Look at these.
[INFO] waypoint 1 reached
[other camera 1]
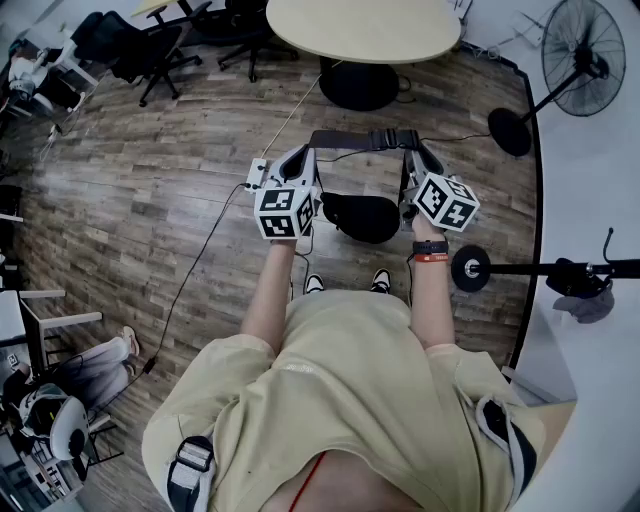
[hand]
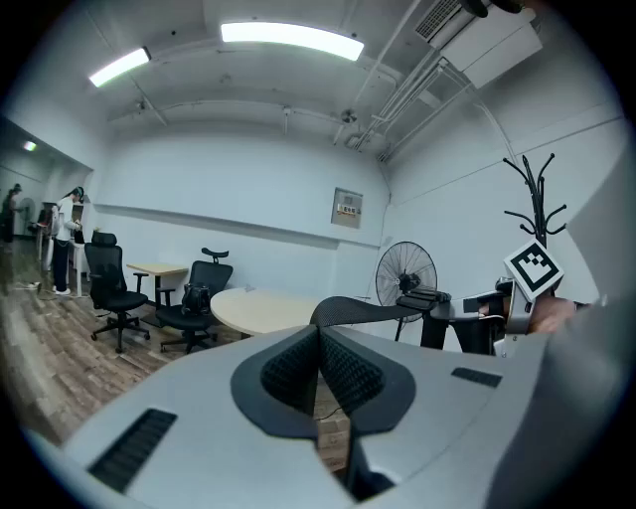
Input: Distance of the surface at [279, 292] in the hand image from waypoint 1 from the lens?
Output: I'd say 1.58m.
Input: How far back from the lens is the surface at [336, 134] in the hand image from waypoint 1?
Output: About 2.10m from the camera.
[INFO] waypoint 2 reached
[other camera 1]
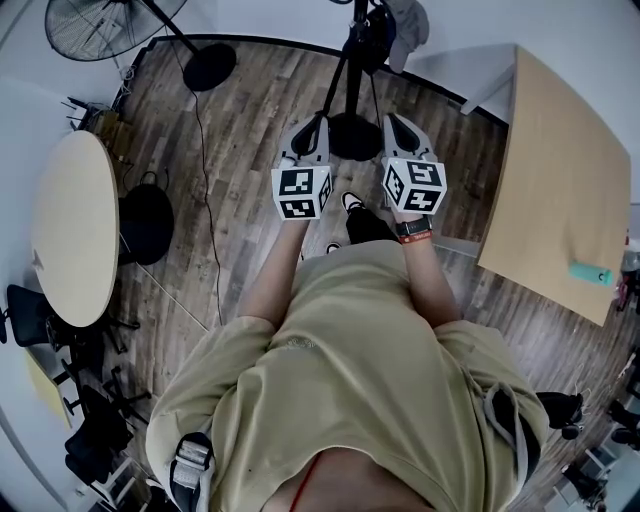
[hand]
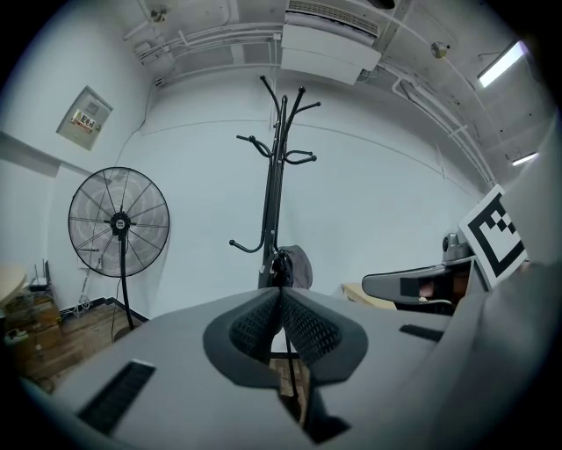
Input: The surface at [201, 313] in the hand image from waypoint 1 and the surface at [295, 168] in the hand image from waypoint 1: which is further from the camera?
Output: The surface at [295, 168] in the hand image from waypoint 1 lies farther out.
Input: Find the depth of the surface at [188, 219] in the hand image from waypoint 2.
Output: The surface at [188, 219] in the hand image from waypoint 2 sits about 1.03m away.
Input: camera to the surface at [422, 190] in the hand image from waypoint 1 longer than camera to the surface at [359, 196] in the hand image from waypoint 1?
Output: no
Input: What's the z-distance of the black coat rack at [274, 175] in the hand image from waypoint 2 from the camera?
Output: I'd estimate 0.46m.
